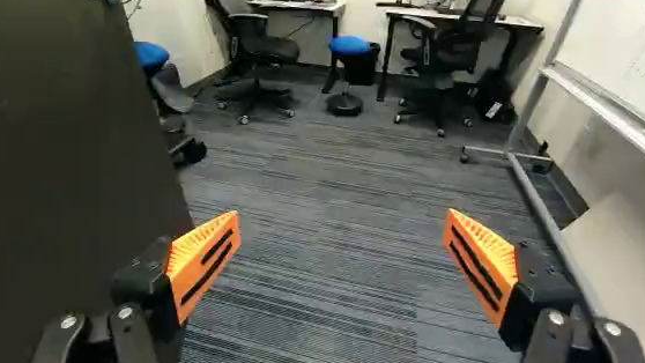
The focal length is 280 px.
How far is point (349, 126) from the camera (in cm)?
222.5
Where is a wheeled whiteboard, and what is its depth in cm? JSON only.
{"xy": [637, 5], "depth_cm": 96.7}
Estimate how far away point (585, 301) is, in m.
1.048
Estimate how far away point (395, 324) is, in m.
1.007
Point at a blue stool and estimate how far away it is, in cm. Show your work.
Location: (348, 49)
Edge pixels: (349, 114), (353, 35)
Span in the image = √((353 − 349)² + (114 − 35)²) = 79 px
Real span ≈ 60.9 cm
Distance from the camera = focal length × real span ÷ span in the image = 280 × 60.9 ÷ 79 = 215.8 cm
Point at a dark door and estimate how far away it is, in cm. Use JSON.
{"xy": [47, 131], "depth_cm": 44.3}
